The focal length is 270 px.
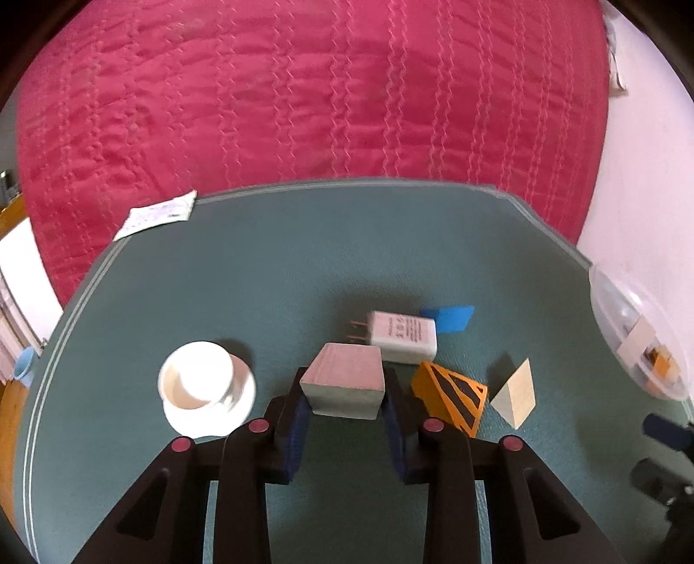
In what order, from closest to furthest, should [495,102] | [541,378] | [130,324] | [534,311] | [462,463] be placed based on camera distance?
[462,463] → [541,378] → [130,324] → [534,311] → [495,102]

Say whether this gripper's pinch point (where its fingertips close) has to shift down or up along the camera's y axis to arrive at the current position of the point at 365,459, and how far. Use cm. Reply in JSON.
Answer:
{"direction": "down", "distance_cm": 4.8}

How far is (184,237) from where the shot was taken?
0.972 ft

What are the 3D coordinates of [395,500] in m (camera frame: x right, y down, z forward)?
(0.024, 0.101, 0.109)

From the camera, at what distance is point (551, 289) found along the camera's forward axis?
0.246 metres

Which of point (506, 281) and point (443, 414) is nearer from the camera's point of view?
point (443, 414)

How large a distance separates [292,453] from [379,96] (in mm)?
520

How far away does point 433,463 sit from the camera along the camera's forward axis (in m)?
0.066

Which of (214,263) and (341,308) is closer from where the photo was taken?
(341,308)

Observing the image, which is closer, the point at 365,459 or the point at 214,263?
the point at 365,459

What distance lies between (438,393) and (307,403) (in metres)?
0.068

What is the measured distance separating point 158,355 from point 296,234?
19.8cm

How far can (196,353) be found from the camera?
14.4 cm

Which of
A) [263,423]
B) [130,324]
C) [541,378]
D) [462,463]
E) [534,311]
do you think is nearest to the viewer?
[462,463]

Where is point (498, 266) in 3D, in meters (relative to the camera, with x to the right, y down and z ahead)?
(0.172, -0.044, 0.270)

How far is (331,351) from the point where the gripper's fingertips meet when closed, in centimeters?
1.8

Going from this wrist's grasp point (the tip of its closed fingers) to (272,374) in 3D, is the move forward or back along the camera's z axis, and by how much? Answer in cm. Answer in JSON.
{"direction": "forward", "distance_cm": 3.4}

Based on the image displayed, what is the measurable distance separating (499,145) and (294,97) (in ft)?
1.464

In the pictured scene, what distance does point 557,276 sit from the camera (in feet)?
0.877

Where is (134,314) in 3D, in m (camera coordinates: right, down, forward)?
(-0.203, 0.010, 0.194)

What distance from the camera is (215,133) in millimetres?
355

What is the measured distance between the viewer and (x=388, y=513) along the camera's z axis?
0.104 metres

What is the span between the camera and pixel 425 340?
162 millimetres

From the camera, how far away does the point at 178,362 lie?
0.454 ft

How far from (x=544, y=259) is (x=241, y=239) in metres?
0.397

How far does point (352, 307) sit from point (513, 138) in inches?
23.22

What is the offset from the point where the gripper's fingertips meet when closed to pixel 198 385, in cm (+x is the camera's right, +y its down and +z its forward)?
(-8.6, 1.1, 0.1)
